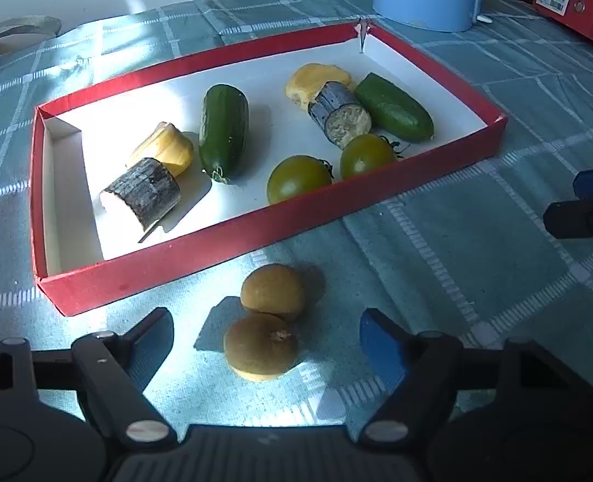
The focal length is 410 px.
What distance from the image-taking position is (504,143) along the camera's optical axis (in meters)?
0.29

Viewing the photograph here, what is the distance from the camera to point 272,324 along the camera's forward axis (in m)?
0.17

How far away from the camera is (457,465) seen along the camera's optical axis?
5.3 centimetres

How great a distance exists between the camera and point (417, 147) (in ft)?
0.91

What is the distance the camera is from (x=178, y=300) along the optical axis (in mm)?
198

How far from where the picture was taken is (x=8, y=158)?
27.1 centimetres

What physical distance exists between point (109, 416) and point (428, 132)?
0.26 meters

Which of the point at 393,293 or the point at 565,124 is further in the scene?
the point at 565,124

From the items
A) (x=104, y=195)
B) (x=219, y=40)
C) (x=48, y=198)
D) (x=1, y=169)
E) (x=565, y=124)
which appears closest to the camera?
(x=104, y=195)

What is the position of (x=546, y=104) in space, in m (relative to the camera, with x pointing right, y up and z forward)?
(0.261, 0.135, 0.346)

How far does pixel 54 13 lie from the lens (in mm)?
541

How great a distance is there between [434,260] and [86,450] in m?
0.20

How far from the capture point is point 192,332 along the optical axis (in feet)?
0.61

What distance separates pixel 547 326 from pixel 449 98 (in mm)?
199

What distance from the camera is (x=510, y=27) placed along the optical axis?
1.673 ft

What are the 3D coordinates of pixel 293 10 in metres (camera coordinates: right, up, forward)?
(0.000, 0.310, 0.487)

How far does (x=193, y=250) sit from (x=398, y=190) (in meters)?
0.13

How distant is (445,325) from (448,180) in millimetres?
113

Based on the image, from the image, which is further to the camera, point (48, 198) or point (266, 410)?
point (48, 198)

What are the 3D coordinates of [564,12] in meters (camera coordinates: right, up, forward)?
(0.474, 0.379, 0.508)

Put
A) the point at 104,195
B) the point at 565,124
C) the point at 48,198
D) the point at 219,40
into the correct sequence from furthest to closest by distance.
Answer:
the point at 219,40 > the point at 565,124 > the point at 48,198 > the point at 104,195

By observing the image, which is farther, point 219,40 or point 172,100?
point 219,40

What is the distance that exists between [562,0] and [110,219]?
2.494 ft
